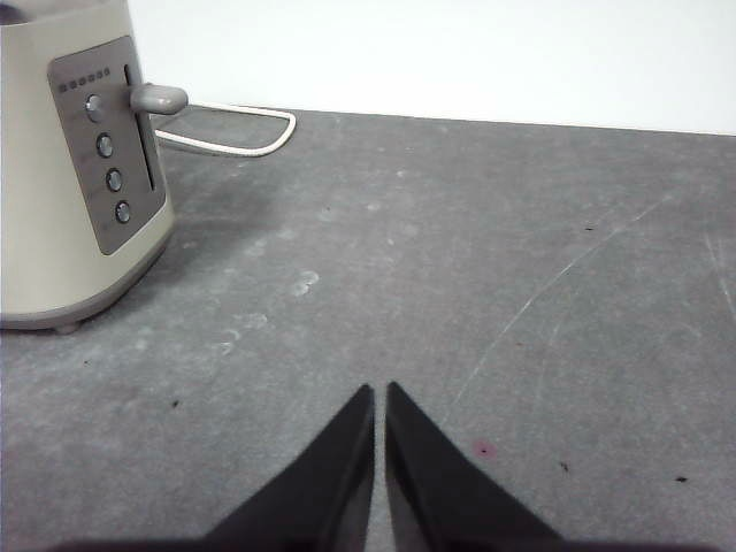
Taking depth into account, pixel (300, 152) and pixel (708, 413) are 18.1 in apart.
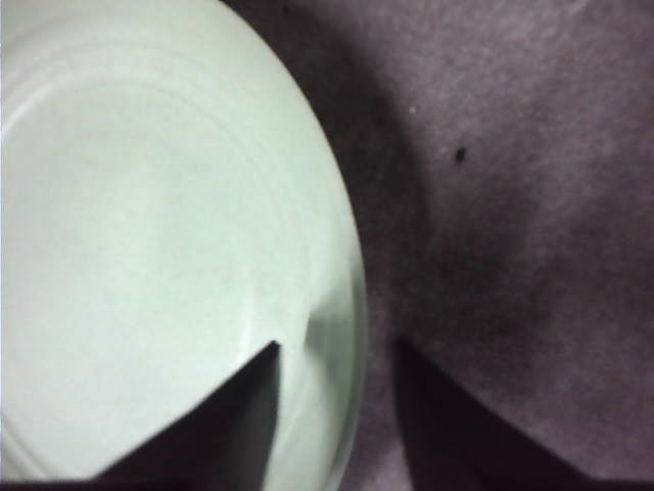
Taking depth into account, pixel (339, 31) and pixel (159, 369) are 4.7 in apart.
